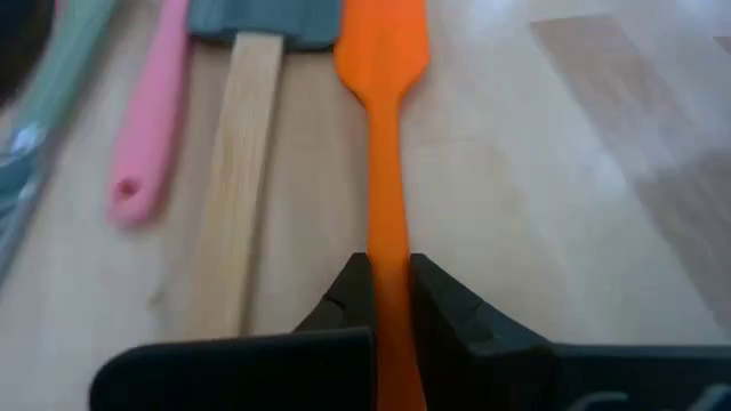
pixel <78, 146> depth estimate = 12.3 cm
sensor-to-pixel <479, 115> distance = 14.2 cm
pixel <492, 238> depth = 12.1 cm
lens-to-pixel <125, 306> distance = 10.3 cm
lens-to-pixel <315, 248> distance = 11.5 cm
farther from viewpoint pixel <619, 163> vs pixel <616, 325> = Pixel <619, 163>
